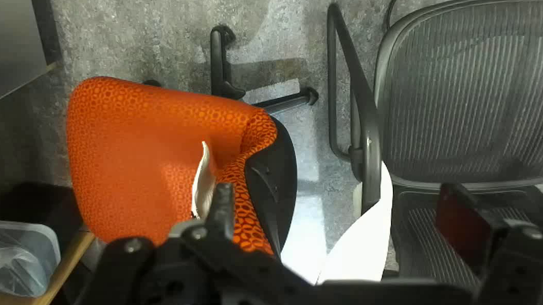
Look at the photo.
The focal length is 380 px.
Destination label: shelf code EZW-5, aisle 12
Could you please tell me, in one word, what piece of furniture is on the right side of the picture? Chair
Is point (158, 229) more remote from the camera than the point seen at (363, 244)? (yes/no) yes
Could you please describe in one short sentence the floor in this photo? The floor is a mottled grey, hard surface.
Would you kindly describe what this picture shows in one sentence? A dark gripper is in front of an orange textured seat or backrest and a black mesh office chair, with white material nearby and a pale bin at the lower left.
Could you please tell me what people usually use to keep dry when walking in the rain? An umbrella or raincoat
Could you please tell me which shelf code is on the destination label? Shelf code EZW-5
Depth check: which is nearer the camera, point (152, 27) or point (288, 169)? point (288, 169)
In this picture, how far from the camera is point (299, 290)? 0.084 metres
